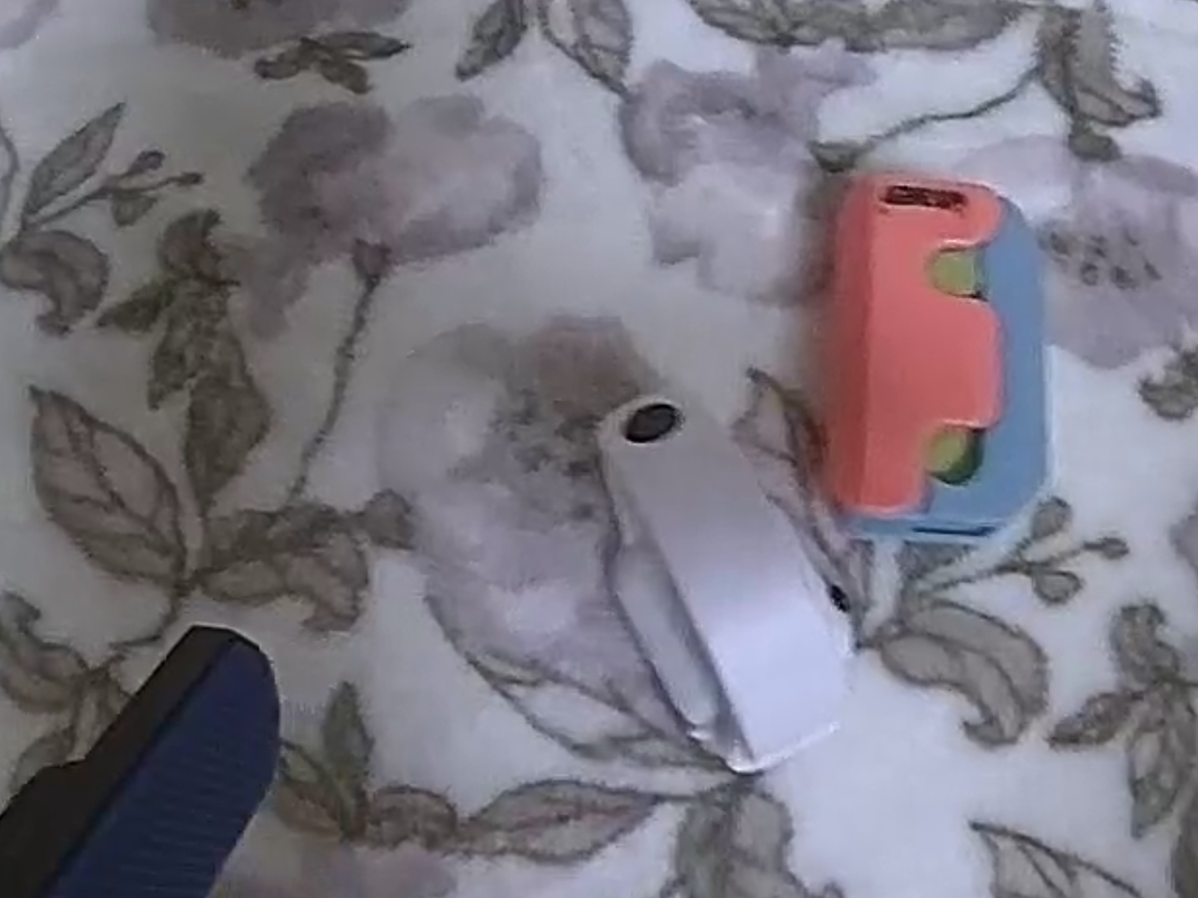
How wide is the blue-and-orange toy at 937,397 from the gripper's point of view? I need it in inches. approx. 1.7 inches
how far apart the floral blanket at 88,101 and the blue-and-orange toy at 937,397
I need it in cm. approx. 21.0 centimeters
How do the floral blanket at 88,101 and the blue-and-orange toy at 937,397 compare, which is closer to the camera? the blue-and-orange toy
